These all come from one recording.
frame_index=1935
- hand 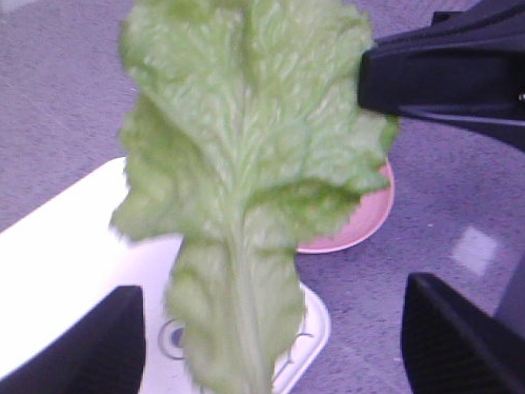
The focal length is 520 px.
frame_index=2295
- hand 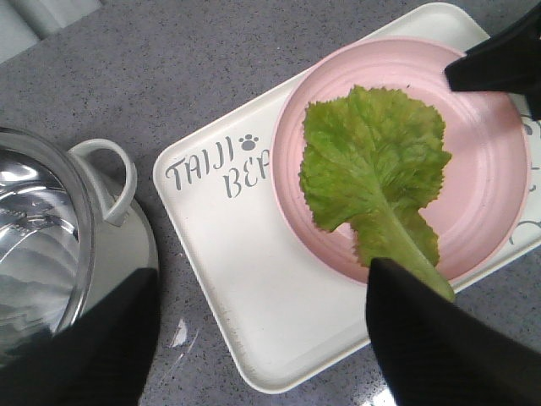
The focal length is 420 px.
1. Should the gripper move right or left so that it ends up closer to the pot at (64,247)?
Left.
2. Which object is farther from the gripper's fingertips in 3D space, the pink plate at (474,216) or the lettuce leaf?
The pink plate.
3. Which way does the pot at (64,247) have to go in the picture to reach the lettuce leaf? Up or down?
Up.
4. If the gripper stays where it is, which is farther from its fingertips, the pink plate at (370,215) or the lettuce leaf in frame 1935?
The pink plate.
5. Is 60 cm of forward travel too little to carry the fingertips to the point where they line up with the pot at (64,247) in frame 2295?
No.
